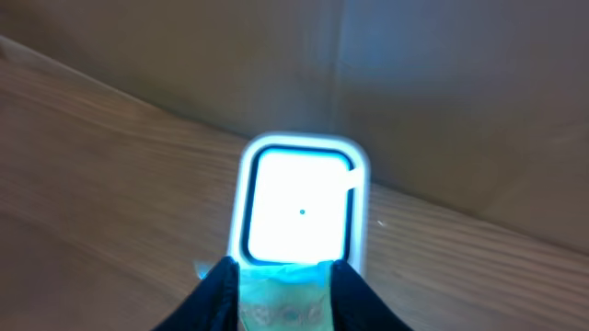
Question: Does point (401, 88) lie farther from the camera than point (127, 127)? Format: JSON
Answer: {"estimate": false}

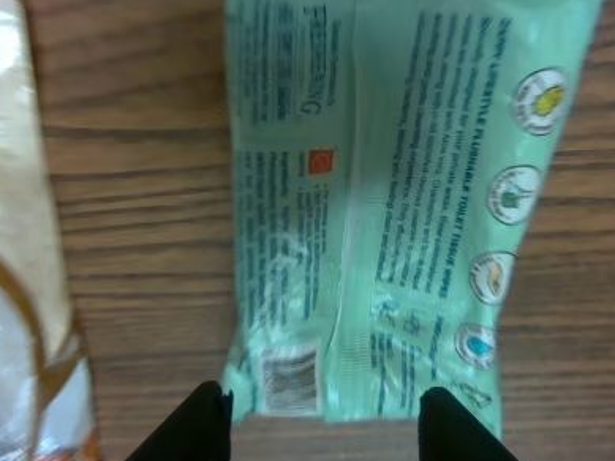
Question: Does point (245, 29) lie farther from the camera than point (84, 3)? Format: JSON
Answer: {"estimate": false}

